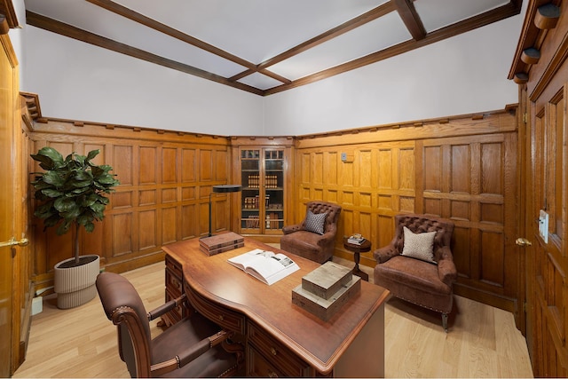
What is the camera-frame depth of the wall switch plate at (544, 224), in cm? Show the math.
Edges: (544, 210), (544, 242)
True size parallel to the image plane ≈ 18.7 cm
Apparent size = 242 − 210 = 32 px
Focal length ≈ 230 px
Depth = focal length × true size ÷ apparent size = 230 × 18.7 ÷ 32 = 134.4 cm
